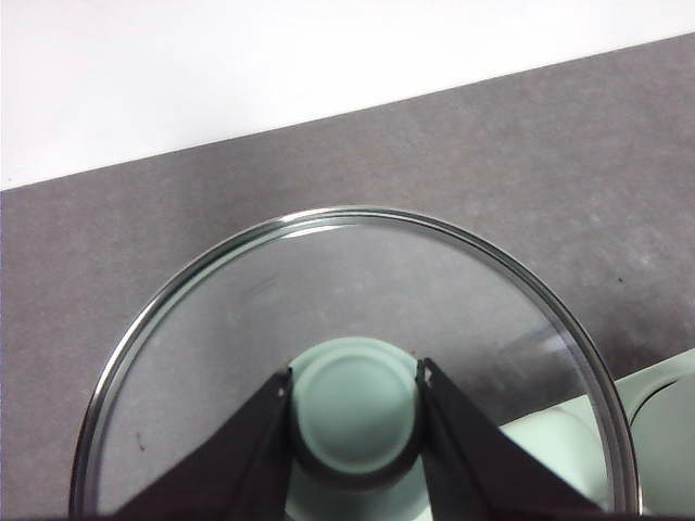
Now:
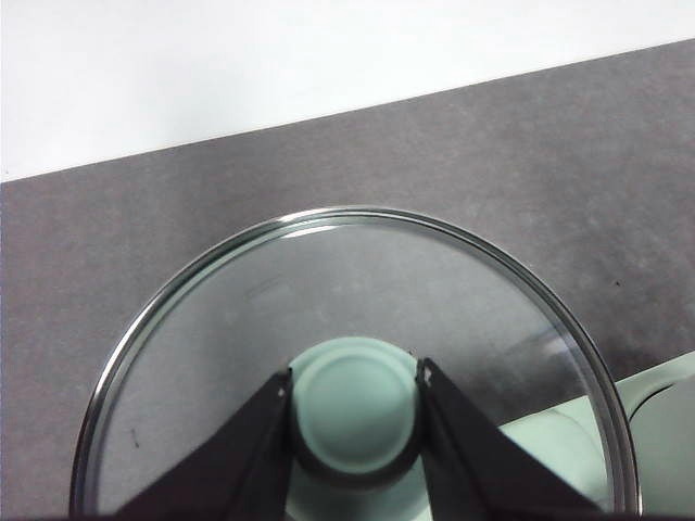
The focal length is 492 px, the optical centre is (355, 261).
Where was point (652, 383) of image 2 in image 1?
[654, 380]
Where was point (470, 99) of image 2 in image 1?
[470, 98]
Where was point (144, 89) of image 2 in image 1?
[144, 94]
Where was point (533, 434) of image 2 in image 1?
[534, 434]
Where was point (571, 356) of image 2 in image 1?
[570, 354]
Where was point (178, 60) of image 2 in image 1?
[177, 64]
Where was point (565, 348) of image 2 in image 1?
[564, 347]
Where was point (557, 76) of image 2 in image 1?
[556, 73]
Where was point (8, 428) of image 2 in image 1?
[13, 434]
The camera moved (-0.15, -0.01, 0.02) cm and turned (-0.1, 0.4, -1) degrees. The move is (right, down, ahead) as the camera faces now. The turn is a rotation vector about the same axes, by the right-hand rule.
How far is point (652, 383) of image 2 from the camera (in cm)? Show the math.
In image 1: (654, 380)
Lens distortion: small
Corrected for the turn = (654, 380) rotated by (0.1, -0.4, 1) degrees = (647, 384)
Parallax in x = 647 − 652 = -5 px, too small to triangulate
Estimated depth ≈ 38.6 cm
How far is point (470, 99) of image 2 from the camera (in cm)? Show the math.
In image 1: (470, 98)
Lens distortion: small
Corrected for the turn = (470, 98) rotated by (0.1, -0.4, 1) degrees = (469, 99)
Parallax in x = 469 − 470 = -1 px, too small to triangulate
Estimated depth ≈ 59.6 cm
